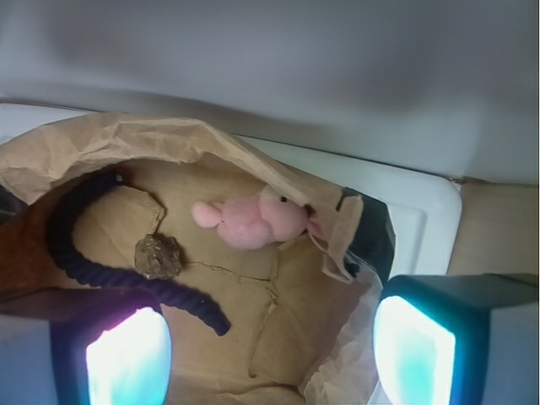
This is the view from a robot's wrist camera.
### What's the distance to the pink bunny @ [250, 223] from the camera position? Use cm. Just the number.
18

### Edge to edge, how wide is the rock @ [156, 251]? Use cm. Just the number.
3

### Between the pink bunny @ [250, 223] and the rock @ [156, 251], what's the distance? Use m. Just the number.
0.08

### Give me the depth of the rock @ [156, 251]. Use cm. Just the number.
21

